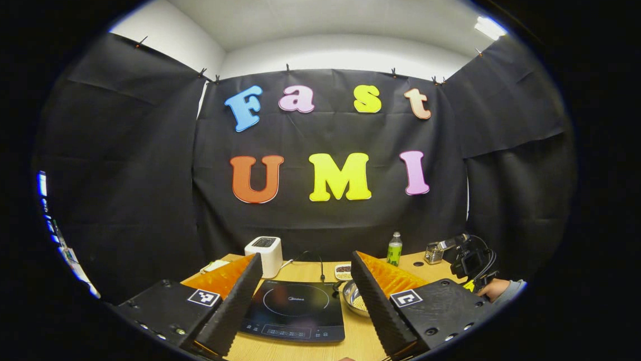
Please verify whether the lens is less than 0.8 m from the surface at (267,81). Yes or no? no
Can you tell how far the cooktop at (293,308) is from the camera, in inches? about 13.9 in
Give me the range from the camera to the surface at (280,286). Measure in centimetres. about 47.6 cm
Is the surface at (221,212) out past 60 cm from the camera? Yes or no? yes
